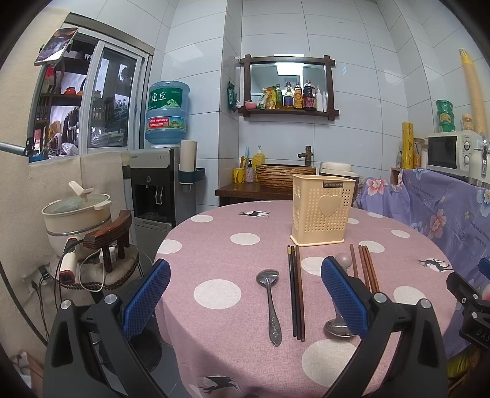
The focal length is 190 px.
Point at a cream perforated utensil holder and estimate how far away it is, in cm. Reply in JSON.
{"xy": [322, 199], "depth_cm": 37.7}
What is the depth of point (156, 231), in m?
1.002
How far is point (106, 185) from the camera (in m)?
0.813
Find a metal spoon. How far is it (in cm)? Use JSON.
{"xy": [266, 278], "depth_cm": 27.6}
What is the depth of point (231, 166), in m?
1.325
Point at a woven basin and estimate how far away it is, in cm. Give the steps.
Pixel: (274, 176)
Edge pixels: (285, 189), (286, 164)
Size in pixels = sqrt((286 - 285)^2 + (189 - 164)^2) = 25 px
Real size ≈ 13.9 cm
Distance = focal length * real size / size in pixels = 190 * 13.9 / 25 = 105.6 cm
